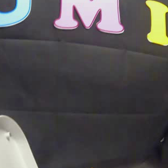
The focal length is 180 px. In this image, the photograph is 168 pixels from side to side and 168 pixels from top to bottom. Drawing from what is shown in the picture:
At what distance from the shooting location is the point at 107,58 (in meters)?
0.858

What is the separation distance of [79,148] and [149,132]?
47.0 centimetres

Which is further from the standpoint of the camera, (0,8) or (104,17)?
(104,17)

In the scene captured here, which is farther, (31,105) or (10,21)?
(31,105)

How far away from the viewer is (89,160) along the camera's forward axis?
0.973 m

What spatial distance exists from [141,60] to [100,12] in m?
0.354

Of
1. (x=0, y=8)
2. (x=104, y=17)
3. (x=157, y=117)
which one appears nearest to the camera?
(x=0, y=8)

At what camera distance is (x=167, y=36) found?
0.943m

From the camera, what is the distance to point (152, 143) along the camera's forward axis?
3.621 feet

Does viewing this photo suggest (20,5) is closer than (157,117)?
Yes

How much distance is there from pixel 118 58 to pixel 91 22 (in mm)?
243

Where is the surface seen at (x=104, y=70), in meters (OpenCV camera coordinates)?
(0.104, -0.075, 0.865)

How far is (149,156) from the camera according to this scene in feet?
3.781

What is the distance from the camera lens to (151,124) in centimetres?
104.2

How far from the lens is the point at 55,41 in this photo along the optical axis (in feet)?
2.558

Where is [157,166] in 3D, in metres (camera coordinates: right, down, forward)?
(0.612, 0.687, 1.153)

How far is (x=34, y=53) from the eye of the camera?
0.765 meters

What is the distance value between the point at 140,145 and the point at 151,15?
2.970ft

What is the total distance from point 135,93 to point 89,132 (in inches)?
13.42

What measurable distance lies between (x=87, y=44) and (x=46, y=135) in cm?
55.9

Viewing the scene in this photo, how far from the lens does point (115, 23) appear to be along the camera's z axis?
845mm

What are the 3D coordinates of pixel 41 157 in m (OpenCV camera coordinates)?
(-0.224, 0.473, 0.889)

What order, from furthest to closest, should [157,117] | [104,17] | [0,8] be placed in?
[157,117] > [104,17] > [0,8]
